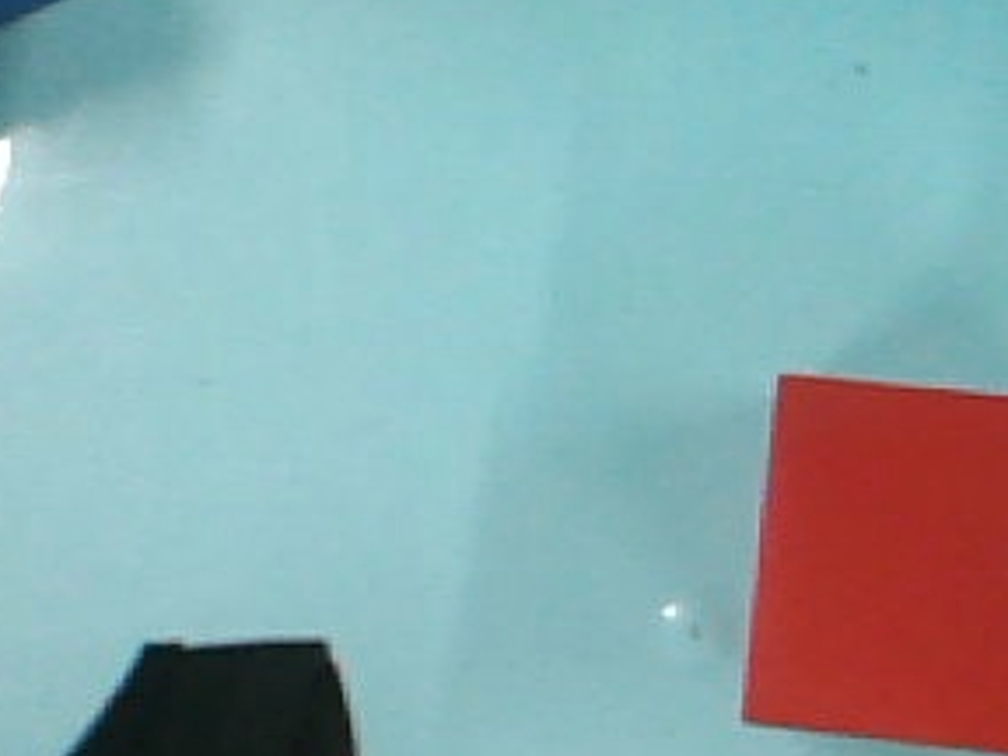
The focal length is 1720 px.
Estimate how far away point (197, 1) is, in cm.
22.7
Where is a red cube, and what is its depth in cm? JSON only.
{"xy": [939, 540], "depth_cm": 16.8}
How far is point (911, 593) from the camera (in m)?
0.17
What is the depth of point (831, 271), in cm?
21.9
